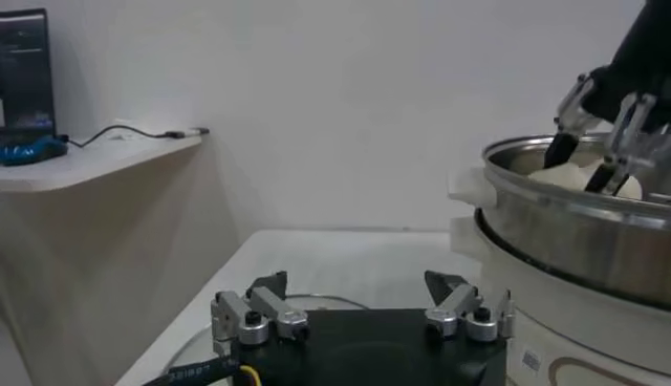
Q: Tell me if the point at (317, 299) is beyond 120 cm from the camera. (Y/N)
A: N.
Q: how far the point at (302, 166) from the point at (285, 119)
A: 9.8 cm.
Q: What is the depth value of the point at (146, 303)?
A: 86.0 cm.
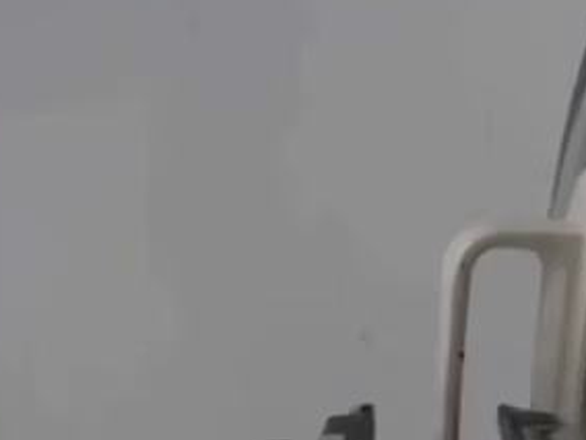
Q: Tell me if the point at (388, 205) is beyond 27 cm from the camera. (Y/N)
A: Y.
Q: how far the point at (60, 360) from the point at (388, 205)
A: 28.9 cm.
Q: What is the depth value of the point at (300, 242)?
A: 52.2 cm.
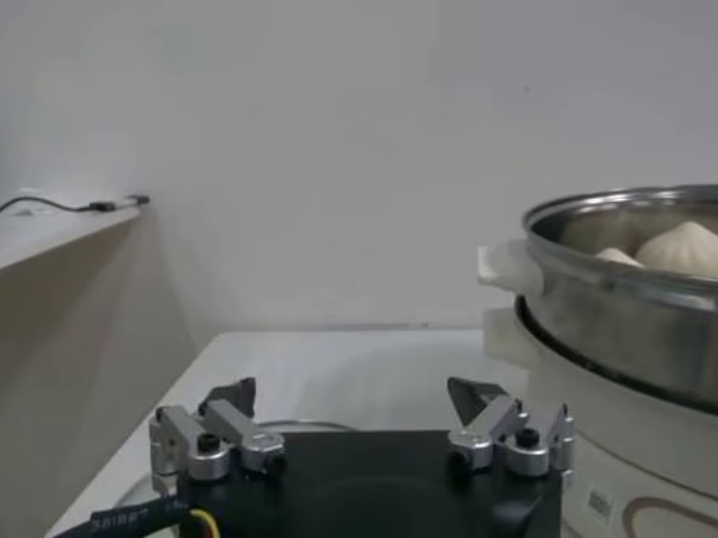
Q: Tell me if the point at (695, 187) is beyond 30 cm from the camera. (Y/N)
A: Y.
Q: how far the point at (364, 164) from the point at (644, 480)
A: 48.1 cm.
Q: What is the depth value of the point at (149, 230)?
A: 71.2 cm.
